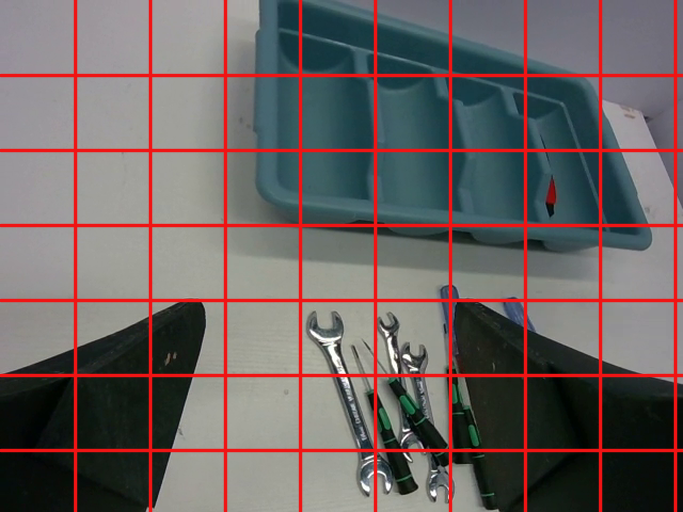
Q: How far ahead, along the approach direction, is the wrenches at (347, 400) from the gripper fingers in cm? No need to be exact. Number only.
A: 7
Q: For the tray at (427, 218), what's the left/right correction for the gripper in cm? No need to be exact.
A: right by 9
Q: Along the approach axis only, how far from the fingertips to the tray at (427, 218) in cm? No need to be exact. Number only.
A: 22
